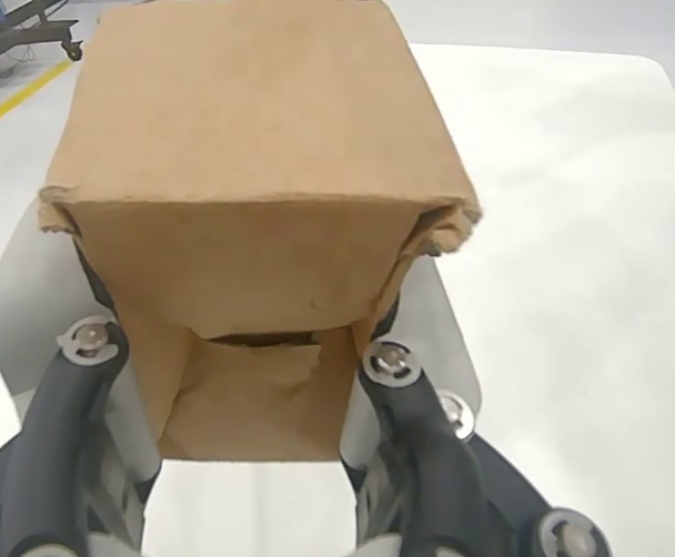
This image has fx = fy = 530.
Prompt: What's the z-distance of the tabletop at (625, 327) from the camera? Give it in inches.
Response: About 15.3 in.

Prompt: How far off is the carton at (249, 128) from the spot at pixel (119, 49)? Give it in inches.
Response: About 1.4 in.

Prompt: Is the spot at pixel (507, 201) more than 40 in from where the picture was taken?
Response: Nope.

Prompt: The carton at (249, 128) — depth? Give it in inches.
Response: About 3.2 in.

